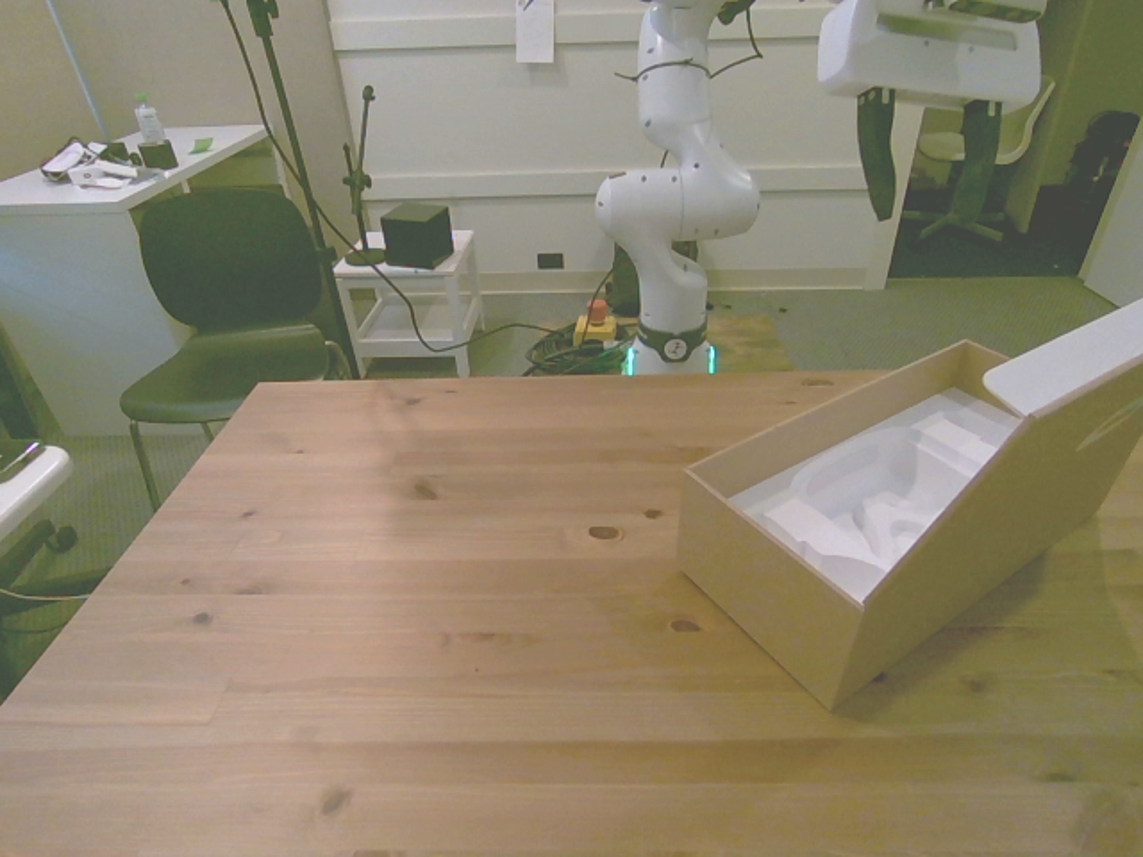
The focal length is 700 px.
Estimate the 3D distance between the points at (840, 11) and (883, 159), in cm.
11.9
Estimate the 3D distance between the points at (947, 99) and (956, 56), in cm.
4.2
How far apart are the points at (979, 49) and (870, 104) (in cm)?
10.6
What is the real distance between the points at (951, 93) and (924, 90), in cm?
2.7
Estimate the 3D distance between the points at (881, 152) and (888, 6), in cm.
10.8
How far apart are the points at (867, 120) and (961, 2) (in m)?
0.11
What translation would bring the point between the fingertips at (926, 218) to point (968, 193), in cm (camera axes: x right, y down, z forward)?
3.9, -2.3, 0.5
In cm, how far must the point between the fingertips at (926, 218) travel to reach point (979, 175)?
5.7
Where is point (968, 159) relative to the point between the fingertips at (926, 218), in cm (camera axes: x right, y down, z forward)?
3.9, -5.2, 0.4
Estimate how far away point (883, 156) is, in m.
0.57
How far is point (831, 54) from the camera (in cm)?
55.8
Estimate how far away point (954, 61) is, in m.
0.57
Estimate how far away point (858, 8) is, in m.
0.54
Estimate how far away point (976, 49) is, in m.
0.57
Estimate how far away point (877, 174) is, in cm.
57.9
